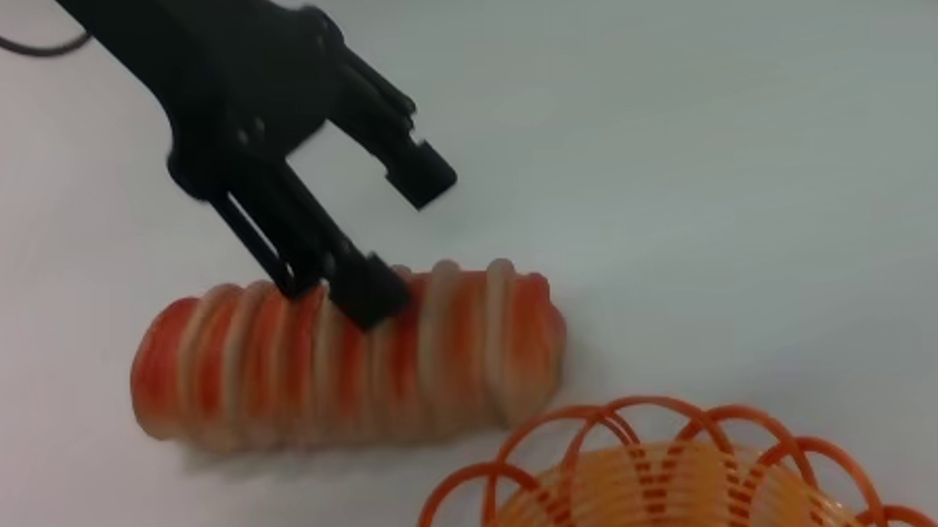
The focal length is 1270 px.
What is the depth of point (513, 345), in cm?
44.7
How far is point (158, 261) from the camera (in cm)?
58.7
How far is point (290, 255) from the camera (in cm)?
41.8
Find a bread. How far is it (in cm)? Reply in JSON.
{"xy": [330, 355], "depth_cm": 44.6}
